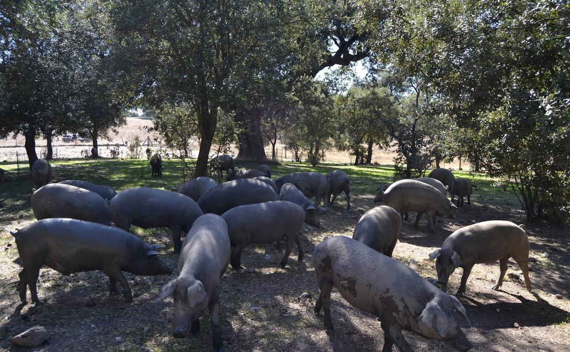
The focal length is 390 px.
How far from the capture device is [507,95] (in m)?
8.54

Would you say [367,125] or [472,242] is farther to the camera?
[367,125]

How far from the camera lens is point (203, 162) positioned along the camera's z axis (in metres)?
16.8

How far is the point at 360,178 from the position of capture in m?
23.1

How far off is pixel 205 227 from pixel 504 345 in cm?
460

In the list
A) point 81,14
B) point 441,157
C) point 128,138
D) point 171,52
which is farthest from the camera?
point 128,138

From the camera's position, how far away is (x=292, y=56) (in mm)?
15859

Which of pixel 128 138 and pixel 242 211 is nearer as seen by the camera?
pixel 242 211

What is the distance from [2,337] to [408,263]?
721 centimetres

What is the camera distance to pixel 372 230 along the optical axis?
6938 mm

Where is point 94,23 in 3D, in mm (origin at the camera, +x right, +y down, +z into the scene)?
(-8020, -6422, 16484)

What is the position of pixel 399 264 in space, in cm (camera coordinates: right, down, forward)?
(149, 114, 506)

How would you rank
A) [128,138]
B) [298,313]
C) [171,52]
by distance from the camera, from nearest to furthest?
[298,313] < [171,52] < [128,138]

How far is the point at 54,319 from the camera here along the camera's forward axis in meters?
5.53

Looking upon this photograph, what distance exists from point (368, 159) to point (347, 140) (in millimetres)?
6491

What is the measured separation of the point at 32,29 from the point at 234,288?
14.0m

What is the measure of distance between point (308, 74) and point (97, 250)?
799 inches

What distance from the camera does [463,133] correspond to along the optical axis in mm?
12375

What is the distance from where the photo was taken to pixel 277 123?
33.9 meters

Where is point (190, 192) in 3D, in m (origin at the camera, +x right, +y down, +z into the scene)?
(-2.71, 0.46, 11.19)

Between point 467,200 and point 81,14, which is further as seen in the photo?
point 81,14

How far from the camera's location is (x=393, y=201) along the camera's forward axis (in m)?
11.3

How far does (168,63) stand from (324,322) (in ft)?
37.2
